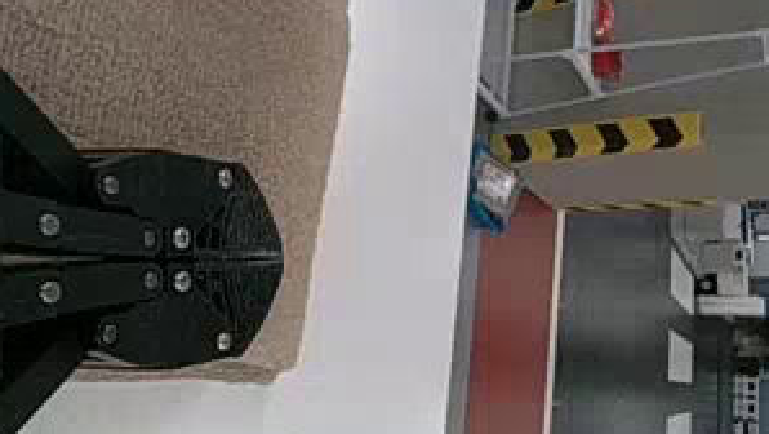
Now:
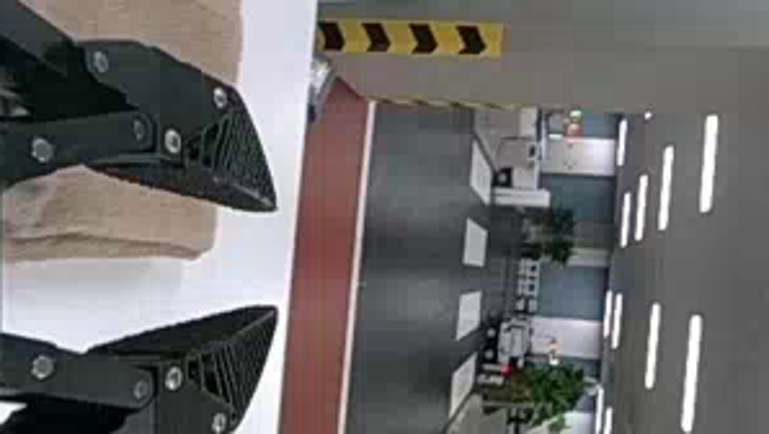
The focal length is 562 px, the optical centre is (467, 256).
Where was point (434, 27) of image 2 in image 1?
[624, 124]
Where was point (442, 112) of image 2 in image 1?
[636, 216]
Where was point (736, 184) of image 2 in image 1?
out of view
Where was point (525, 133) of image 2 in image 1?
[728, 235]
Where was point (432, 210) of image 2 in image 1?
[629, 323]
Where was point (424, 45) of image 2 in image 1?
[613, 144]
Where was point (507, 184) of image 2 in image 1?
[712, 292]
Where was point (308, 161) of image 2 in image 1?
[497, 274]
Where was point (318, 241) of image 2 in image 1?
[509, 357]
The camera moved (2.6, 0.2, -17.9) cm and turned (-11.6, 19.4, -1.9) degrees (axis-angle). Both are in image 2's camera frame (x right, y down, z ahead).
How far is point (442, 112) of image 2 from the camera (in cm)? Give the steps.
In image 1: (636, 216)
Lens distortion: small
Corrected for the turn = (636, 216) rotated by (11.6, -19.4, 1.9) degrees = (446, 104)
Parallax in y = 104 - 112 = -8 px, too small to triangulate
Depth by eye ≈ 502.7 cm
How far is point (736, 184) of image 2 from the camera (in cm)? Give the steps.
In image 1: out of view, so can't triangulate
Depth by eye ≈ 521.7 cm
